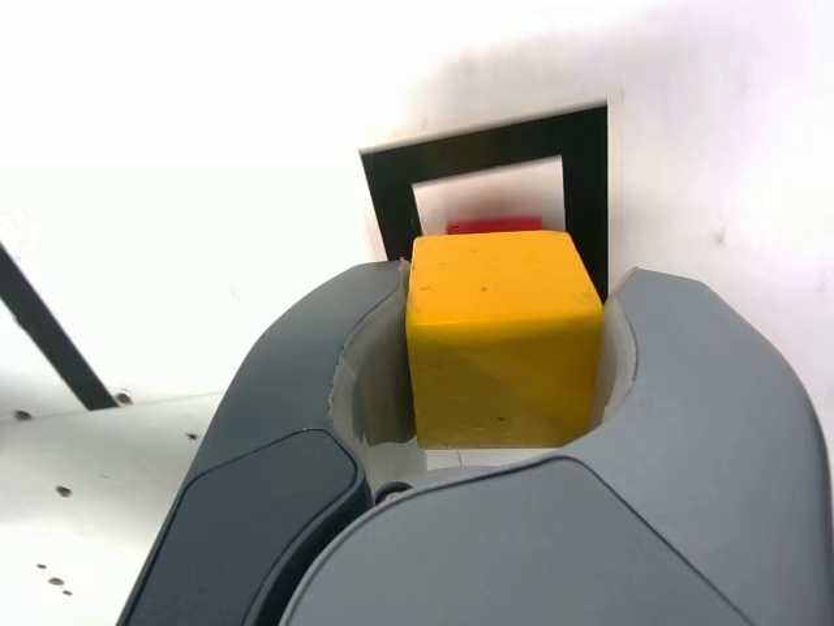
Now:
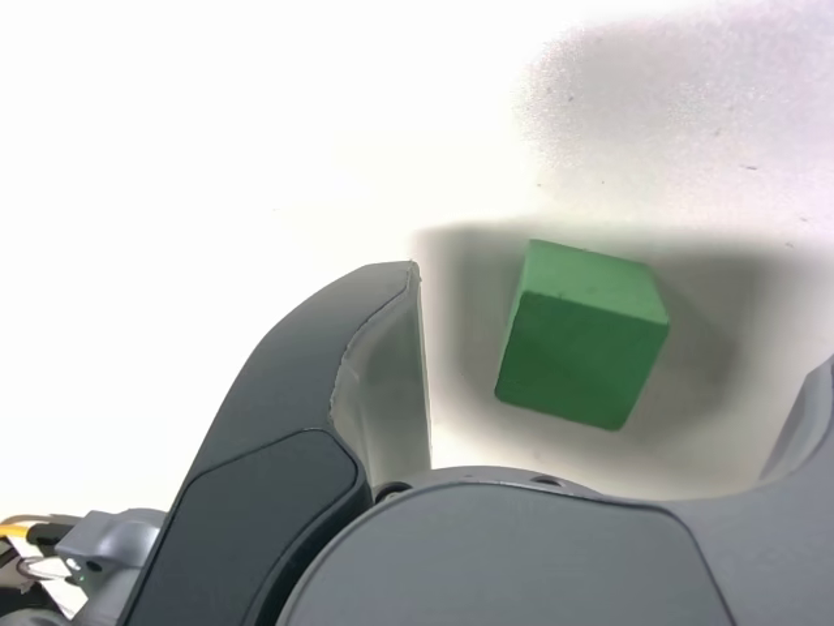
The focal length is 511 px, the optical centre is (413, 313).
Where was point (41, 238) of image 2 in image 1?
out of view
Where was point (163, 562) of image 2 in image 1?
on the gripper
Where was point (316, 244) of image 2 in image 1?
out of view
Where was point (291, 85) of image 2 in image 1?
out of view
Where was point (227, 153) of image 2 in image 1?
out of view
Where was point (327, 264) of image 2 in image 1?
out of view
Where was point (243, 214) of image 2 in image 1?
out of view
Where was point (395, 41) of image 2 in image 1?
out of view
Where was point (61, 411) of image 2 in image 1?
out of view
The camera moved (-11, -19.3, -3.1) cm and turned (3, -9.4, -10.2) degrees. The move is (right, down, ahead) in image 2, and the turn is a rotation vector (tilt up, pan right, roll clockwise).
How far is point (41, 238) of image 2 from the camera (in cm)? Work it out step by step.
In image 1: out of view, so can't triangulate
Depth ≈ 23.0 cm
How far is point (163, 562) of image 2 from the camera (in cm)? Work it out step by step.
In image 1: it moves with the camera, so can't triangulate
Depth ≈ 6.3 cm
